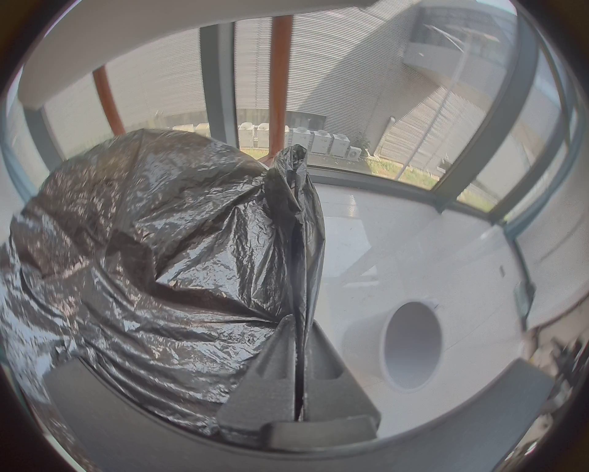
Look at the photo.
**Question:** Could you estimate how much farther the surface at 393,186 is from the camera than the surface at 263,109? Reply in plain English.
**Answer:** About 36.1 centimeters.

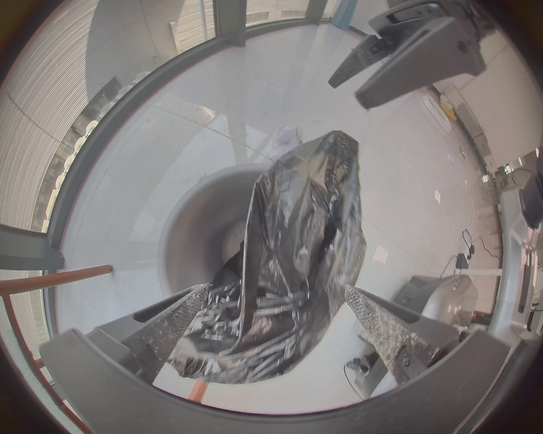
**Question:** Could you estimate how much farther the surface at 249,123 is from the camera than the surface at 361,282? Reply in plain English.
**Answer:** About 6.9 centimeters.

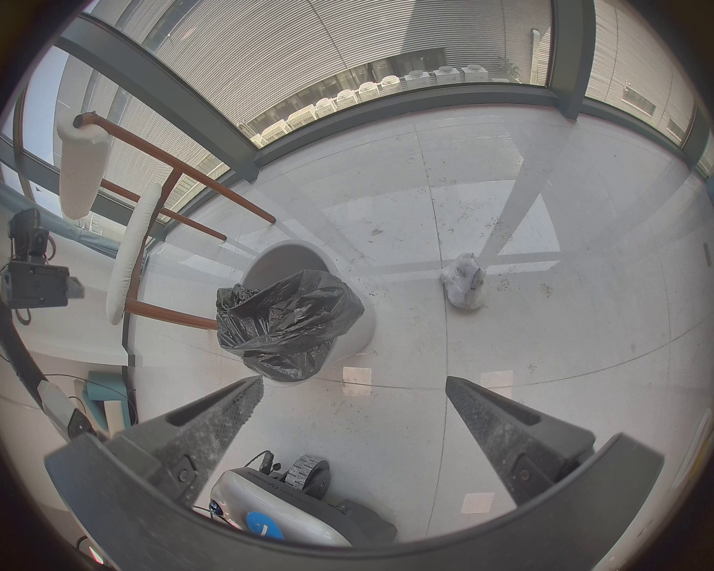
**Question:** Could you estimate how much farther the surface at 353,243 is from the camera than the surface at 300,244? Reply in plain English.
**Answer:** About 24.8 centimeters.

